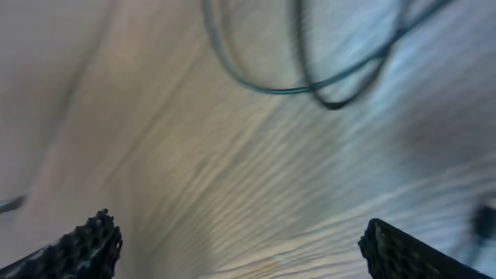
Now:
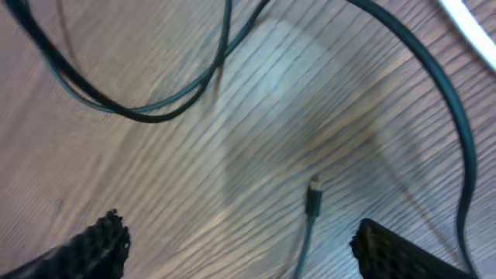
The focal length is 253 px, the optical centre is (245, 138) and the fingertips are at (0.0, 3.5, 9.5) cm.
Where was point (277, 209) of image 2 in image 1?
[430, 218]
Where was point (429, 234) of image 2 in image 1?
out of view
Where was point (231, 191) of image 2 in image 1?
[374, 188]
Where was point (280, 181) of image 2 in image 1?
[440, 189]
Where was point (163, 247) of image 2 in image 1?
[286, 226]
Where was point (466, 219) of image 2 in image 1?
out of view
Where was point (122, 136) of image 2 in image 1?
[263, 115]
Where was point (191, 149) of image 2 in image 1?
[337, 137]
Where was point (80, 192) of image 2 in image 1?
[218, 160]
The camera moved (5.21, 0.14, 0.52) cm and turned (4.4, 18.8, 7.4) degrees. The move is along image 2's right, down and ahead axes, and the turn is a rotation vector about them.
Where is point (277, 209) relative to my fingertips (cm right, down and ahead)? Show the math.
In image 1: (430, 218)
Lens distortion: small
Without the rotation = (430, 218) rotated by (-4.4, -18.8, -7.4) degrees = (335, 209)
Parallax in x = 335 - 277 = 58 px
Pixels from centre = 335 - 245 = 90 px
Depth = (focal length * move right - pixels from centre * move ahead) / parallax = (253 * 5.21 - 90 * 0.52) / 58 = (1318.13 - 46.8) / 58 = 1271.33 / 58 = 21.9 cm
Right of the camera = (x - centre x) * depth / focal length = (277 - 245) * 21.9 / 253 = 2.8 cm
Down from the camera = (y - centre y) * depth / focal length = (209 - 138) * 21.9 / 253 = 6.1 cm
Offset = (right, down, depth) - fingertips = (2.8, 6.1, 21.9) - (0.0, 3.5, 9.5) = (2.8, 2.6, 12.4) cm
If I closed now, would that point be between the fingertips? no
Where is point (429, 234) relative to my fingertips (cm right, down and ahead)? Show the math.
In image 1: out of view, so can't triangulate
Depth: about 19.0 cm
Right of the camera: about 14.0 cm
Down from the camera: about 7.3 cm
Offset = (right, down, depth) - fingertips = (14.0, 7.3, 19.0) - (0.0, 3.5, 9.5) = (14.0, 3.8, 9.5) cm
If I closed now, would that point be between the fingertips? no
